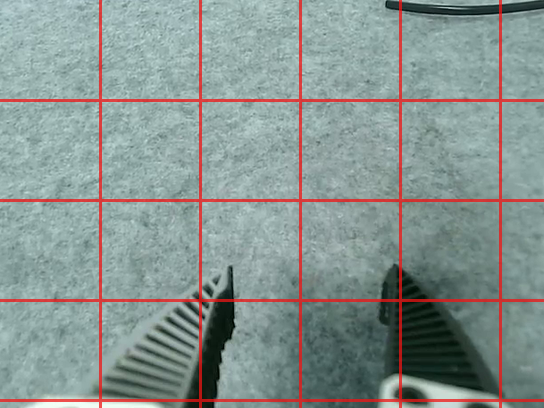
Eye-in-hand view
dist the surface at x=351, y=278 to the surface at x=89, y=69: 0.225 m.
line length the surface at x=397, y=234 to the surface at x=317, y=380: 0.074 m.
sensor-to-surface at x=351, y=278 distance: 0.178 m.
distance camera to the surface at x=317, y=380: 0.159 m.
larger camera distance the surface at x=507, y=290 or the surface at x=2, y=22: The surface at x=2, y=22.
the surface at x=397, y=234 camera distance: 0.186 m.
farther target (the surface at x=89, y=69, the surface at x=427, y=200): The surface at x=89, y=69.
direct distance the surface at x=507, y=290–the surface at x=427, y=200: 0.051 m.
